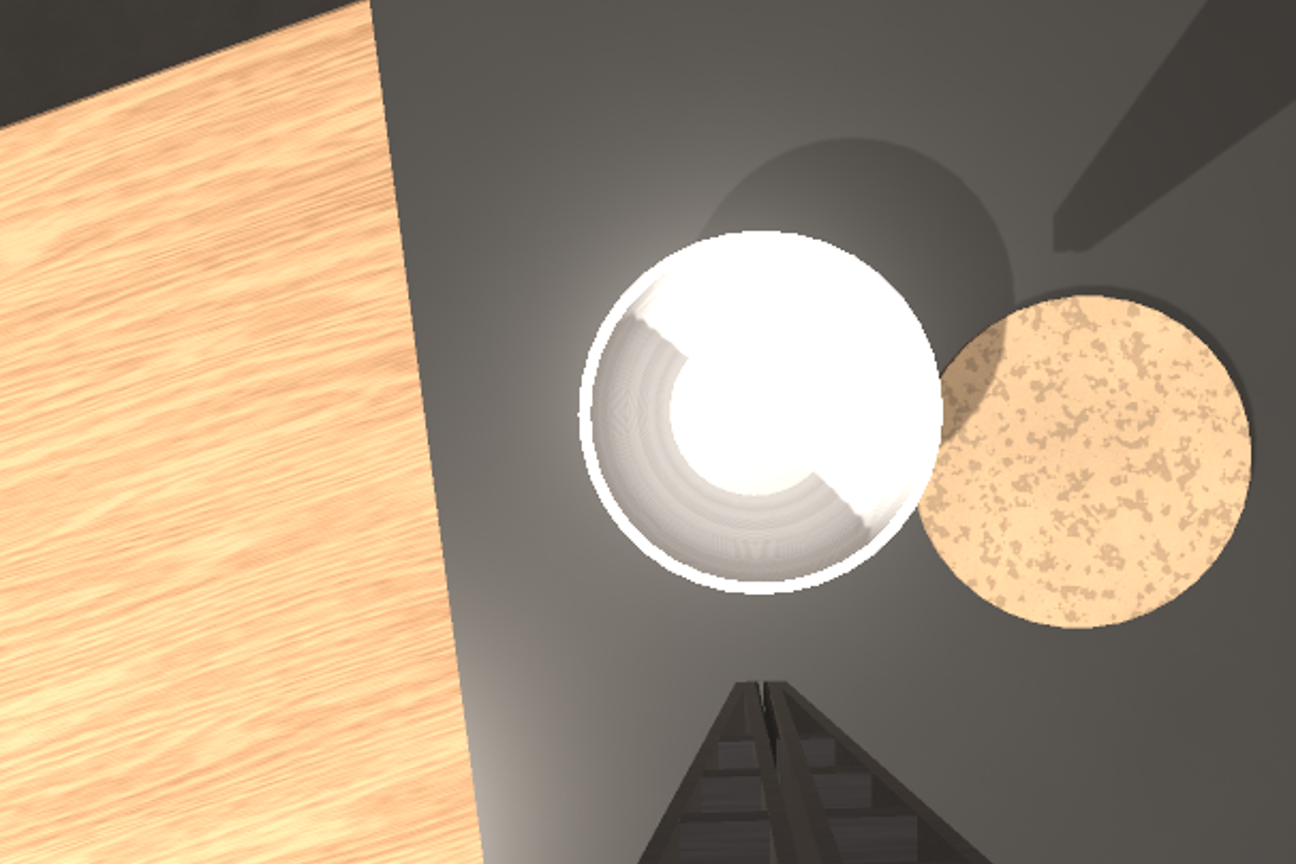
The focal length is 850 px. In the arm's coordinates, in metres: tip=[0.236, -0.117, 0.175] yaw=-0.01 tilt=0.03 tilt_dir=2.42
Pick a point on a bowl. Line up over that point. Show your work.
Bowl: at (760, 411)
Spot straight below the gripper: (742, 572)
Offset right in the image ~ 0.007 m
Offset up in the image ~ 0.050 m
Image right, in the arm's axes = (cos(yaw), sin(yaw)) = (cos(-0.01), sin(-0.01)) = (1.000, -0.010)
Image up, in the arm's axes = (-sin(yaw), cos(yaw)) = (0.010, 1.000)
Move = offset right * image right + offset up * image up = 0.007 * (1.000, -0.010) + 0.050 * (0.010, 1.000) = (0.007, 0.050) m
New position = tip + move = (0.236, -0.117) + (0.007, 0.050) = (0.243, -0.067) m
Distance to move = sqrt(0.007**2 + 0.050**2) = 0.050 m
Lined up before moving (within 0.02 m)? 0.050 >= 0.02, so no
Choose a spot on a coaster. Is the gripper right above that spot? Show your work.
Coaster: at (1085, 463)
Spot straight below the gripper: (742, 572)
Offset right in the image ~ 0.104 m
Offset up in the image ~ 0.032 m
Image right, in the arm's axes = (cos(yaw), sin(yaw)) = (cos(-0.01), sin(-0.01)) = (1.000, -0.010)
Image up, in the arm's axes = (-sin(yaw), cos(yaw)) = (0.010, 1.000)
Move = offset right * image right + offset up * image up = 0.104 * (1.000, -0.010) + 0.032 * (0.010, 1.000) = (0.104, 0.031) m
New position = tip + move = (0.236, -0.117) + (0.104, 0.031) = (0.340, -0.086) m
Distance to move = sqrt(0.104**2 + 0.031**2) = 0.109 m
Lined up (within 0.02 m)? 0.109 >= 0.02, so no
